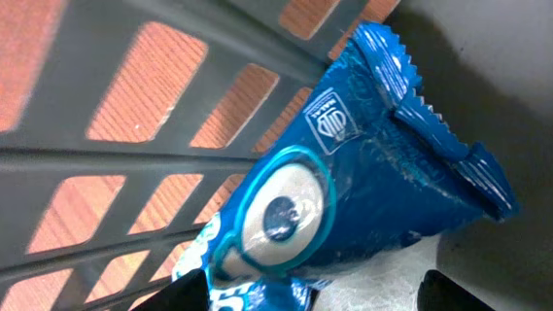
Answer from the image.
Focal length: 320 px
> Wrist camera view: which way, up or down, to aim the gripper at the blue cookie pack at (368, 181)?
Up.
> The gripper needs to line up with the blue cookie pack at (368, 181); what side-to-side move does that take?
Right by 14 millimetres.
